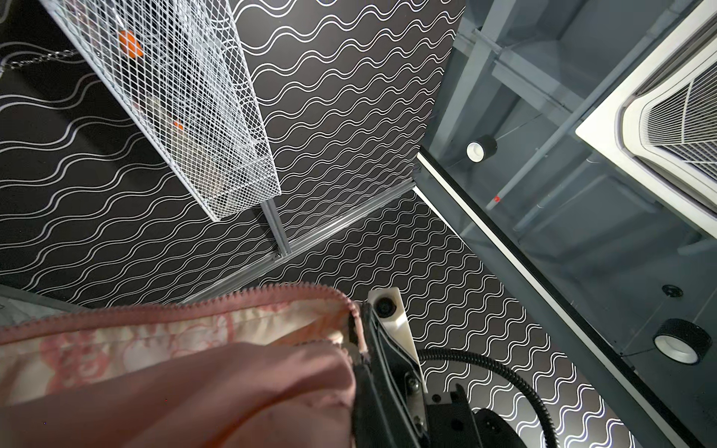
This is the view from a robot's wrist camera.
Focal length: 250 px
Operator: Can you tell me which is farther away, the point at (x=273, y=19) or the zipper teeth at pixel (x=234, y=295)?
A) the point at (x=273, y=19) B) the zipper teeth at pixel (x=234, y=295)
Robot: A
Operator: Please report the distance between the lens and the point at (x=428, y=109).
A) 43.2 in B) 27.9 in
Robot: B
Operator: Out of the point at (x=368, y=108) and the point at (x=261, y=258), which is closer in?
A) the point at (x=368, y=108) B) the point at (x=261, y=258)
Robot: A
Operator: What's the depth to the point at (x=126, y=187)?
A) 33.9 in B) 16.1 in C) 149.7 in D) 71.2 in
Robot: B
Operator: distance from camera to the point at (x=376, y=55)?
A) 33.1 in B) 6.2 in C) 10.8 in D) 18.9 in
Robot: D
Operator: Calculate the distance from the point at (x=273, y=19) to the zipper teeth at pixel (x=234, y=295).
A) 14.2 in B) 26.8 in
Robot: A
